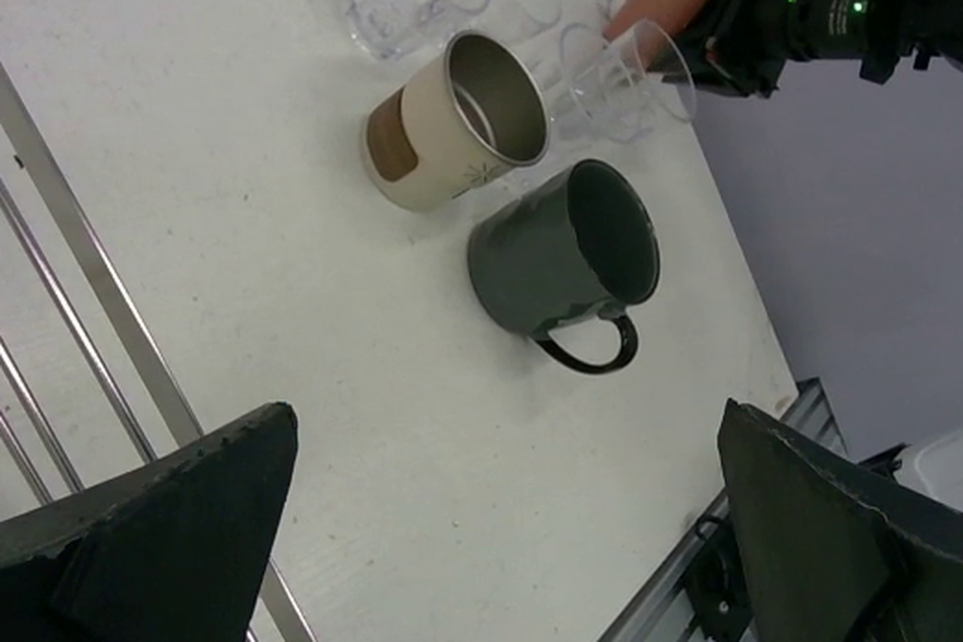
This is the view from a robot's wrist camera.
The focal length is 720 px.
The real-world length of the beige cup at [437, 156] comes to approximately 4.2 inches.
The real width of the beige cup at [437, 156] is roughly 2.6 inches.
